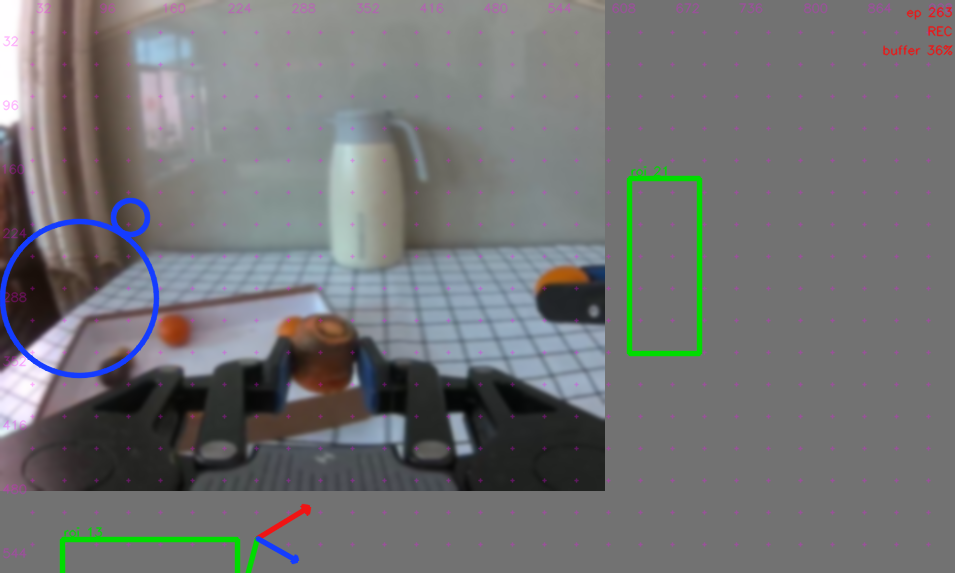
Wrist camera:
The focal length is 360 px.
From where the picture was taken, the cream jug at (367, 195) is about 0.583 m away.
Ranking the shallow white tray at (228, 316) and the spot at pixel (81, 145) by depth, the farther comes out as the spot at pixel (81, 145).
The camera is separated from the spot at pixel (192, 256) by 0.765 m.
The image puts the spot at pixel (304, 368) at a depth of 0.136 m.
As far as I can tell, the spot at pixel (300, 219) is 0.742 m from the camera.
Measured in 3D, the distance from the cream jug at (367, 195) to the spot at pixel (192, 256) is 0.402 m.
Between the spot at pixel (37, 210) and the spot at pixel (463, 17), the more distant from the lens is the spot at pixel (37, 210).
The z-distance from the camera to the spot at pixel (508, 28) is 0.534 m.
